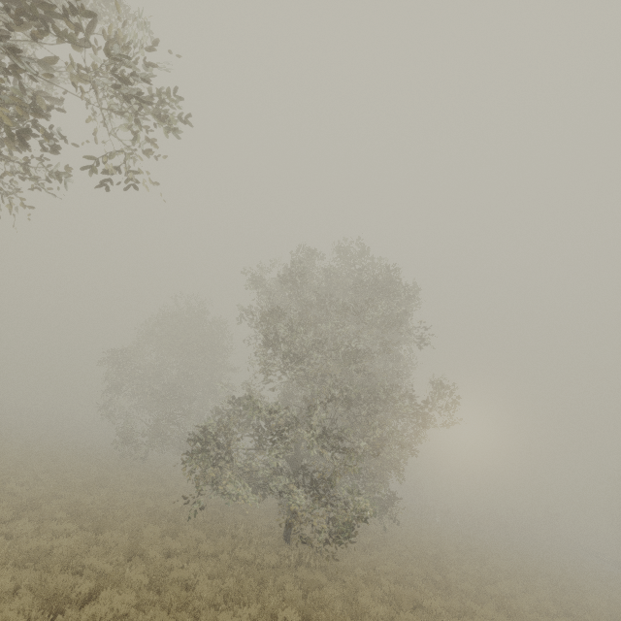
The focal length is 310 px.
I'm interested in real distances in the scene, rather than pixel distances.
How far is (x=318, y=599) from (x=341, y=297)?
12.7 m

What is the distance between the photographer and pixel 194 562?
1096 centimetres

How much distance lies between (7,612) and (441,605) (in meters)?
13.3

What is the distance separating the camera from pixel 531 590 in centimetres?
1606

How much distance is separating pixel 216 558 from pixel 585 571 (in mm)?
29813

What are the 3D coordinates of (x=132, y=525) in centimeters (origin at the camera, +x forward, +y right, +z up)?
(1262, -724, -873)

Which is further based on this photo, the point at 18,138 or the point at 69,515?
the point at 69,515

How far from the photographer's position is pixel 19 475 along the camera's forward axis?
1573 cm

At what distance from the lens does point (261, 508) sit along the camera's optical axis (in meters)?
21.9

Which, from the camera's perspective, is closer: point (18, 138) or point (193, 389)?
point (18, 138)

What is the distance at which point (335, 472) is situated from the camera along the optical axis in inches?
440

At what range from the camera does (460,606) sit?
12.5m

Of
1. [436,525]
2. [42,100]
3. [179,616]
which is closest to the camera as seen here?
[42,100]

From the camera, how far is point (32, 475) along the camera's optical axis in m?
16.8

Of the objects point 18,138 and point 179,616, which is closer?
point 18,138

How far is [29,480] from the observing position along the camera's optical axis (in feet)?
48.5

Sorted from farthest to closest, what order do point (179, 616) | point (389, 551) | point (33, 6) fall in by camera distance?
point (389, 551) → point (179, 616) → point (33, 6)

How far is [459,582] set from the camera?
49.5 ft

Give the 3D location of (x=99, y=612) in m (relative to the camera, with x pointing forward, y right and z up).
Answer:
(6.60, -4.48, -6.42)

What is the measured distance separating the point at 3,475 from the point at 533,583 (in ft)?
94.1

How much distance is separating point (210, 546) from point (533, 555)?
30.6m
